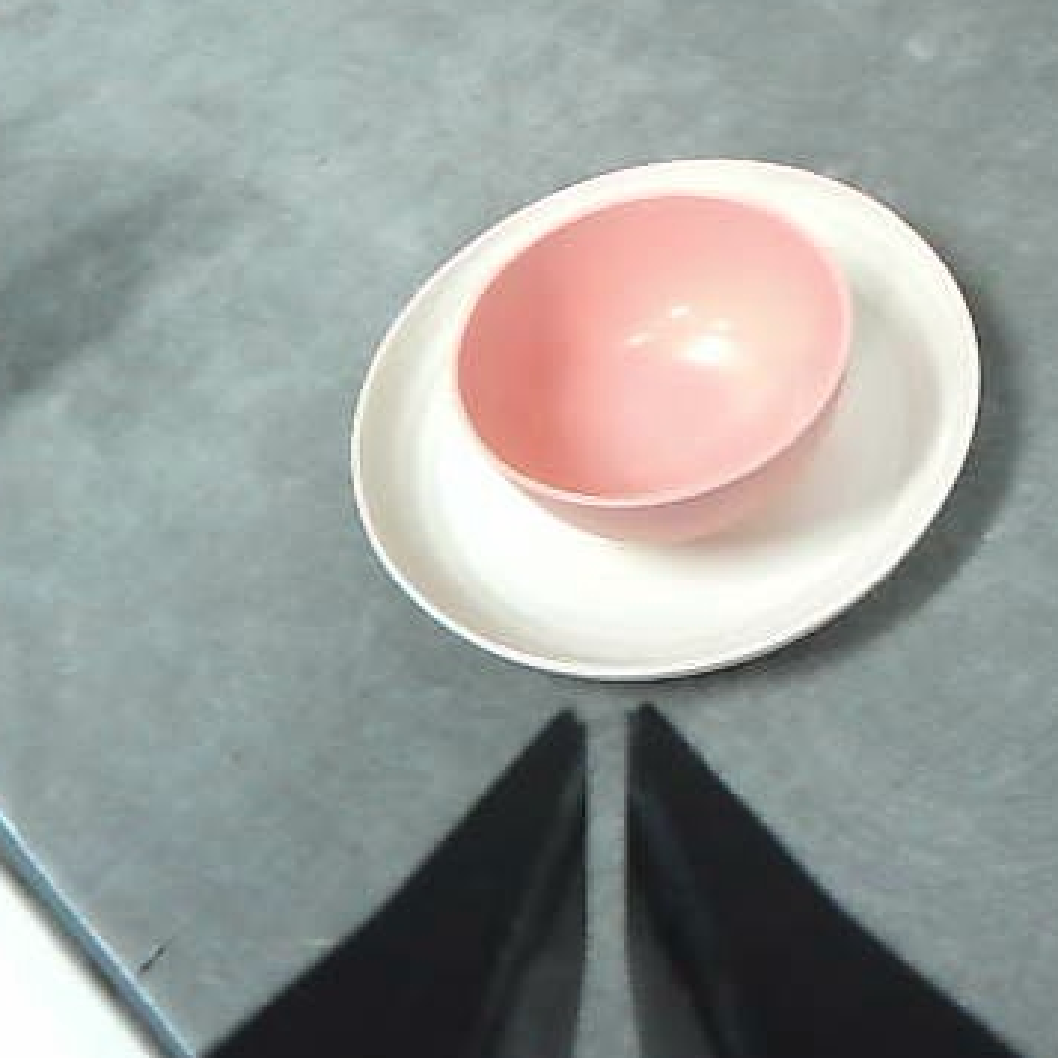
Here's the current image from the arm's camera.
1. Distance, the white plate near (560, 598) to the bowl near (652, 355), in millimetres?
It's about 88 mm.
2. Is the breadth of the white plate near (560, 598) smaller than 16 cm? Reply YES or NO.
NO
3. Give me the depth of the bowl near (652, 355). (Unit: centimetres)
It's roughly 43.9 cm from the lens.
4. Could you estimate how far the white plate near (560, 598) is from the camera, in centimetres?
That's 40.6 cm.
